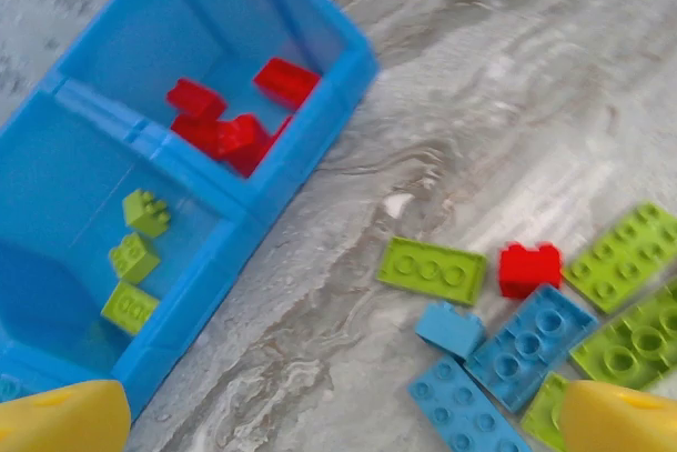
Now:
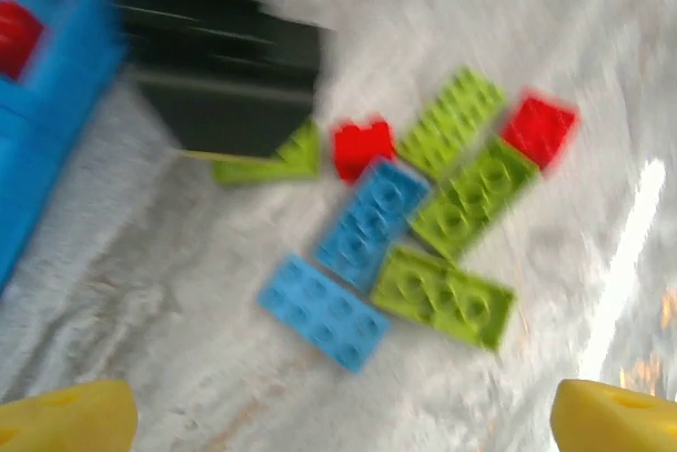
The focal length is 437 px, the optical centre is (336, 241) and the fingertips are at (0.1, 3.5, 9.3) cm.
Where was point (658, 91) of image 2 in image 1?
out of view
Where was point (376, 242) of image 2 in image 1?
[532, 364]
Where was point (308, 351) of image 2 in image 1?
out of view
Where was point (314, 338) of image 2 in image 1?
[453, 444]
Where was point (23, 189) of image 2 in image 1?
[232, 261]
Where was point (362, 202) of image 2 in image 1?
[521, 321]
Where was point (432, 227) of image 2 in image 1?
[596, 360]
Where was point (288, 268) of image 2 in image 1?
[440, 367]
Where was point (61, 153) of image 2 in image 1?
[262, 234]
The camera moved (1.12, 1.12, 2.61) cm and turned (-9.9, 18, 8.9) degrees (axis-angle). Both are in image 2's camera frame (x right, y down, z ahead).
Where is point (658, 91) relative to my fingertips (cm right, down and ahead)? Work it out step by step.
Match in image 1: out of view, so can't triangulate
Estimated depth ≈ 23.7 cm
Right of the camera ≈ 17.8 cm
Down from the camera ≈ -8.3 cm
Offset = (right, down, depth) − fingertips = (17.8, -8.3, 23.7) − (0.1, 3.5, 9.3) = (17.7, -11.8, 14.4) cm
Is that point where the fingertips would close? no
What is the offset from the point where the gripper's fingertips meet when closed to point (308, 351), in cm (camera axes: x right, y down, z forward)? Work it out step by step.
Match in image 1: out of view, so can't triangulate
Estimated depth ≈ 23.7 cm
Right of the camera = (x − centre x) × depth / focal length = (308 − 336) × 23.7 / 437 = -1.5 cm
Down from the camera = (y − centre y) × depth / focal length = (351 − 241) × 23.7 / 437 = 6.0 cm
Offset = (right, down, depth) − fingertips = (-1.5, 6.0, 23.7) − (0.1, 3.5, 9.3) = (-1.6, 2.5, 14.4) cm
Is that point where the fingertips would close? no
